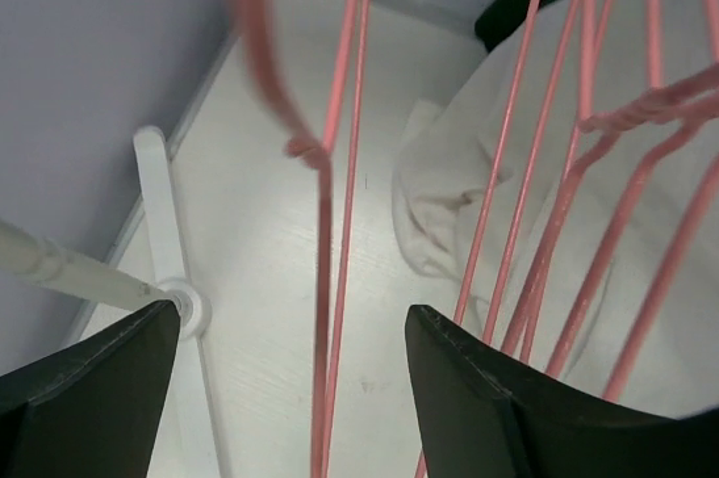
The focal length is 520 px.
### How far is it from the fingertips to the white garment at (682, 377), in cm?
about 34.2 cm

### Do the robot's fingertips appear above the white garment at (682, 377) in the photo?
yes

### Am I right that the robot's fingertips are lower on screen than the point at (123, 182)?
yes

